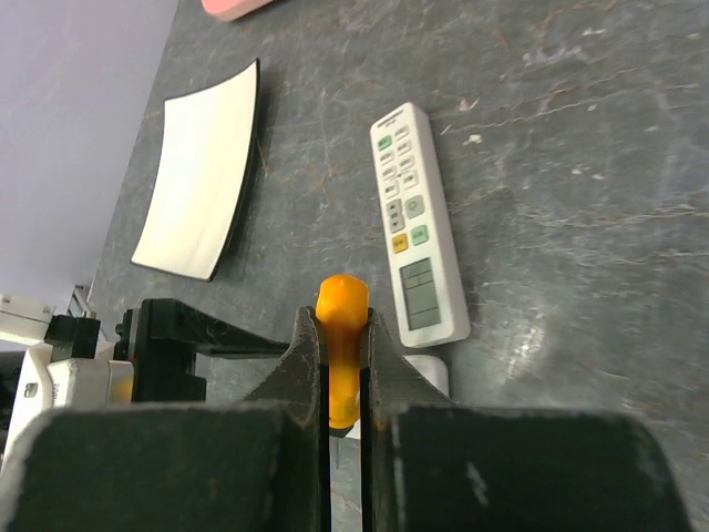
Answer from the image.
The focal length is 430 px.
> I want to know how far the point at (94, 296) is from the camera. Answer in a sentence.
From where the picture was taken, the point at (94, 296) is about 68.0 cm away.
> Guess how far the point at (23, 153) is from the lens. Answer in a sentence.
The depth at the point at (23, 153) is 64.9 cm.
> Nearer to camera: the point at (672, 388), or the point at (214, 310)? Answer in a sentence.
Checking the point at (672, 388) against the point at (214, 310), the one with less depth is the point at (672, 388).
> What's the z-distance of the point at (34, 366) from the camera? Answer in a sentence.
From the viewpoint of this photo, the point at (34, 366) is 18.4 cm away.
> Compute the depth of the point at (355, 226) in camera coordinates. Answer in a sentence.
From where the picture was taken, the point at (355, 226) is about 31.1 cm away.
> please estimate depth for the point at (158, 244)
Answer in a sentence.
The point at (158, 244) is at a depth of 50.1 cm.
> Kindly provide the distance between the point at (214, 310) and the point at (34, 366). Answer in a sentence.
A string stretched from the point at (214, 310) to the point at (34, 366) would measure 23.8 cm.
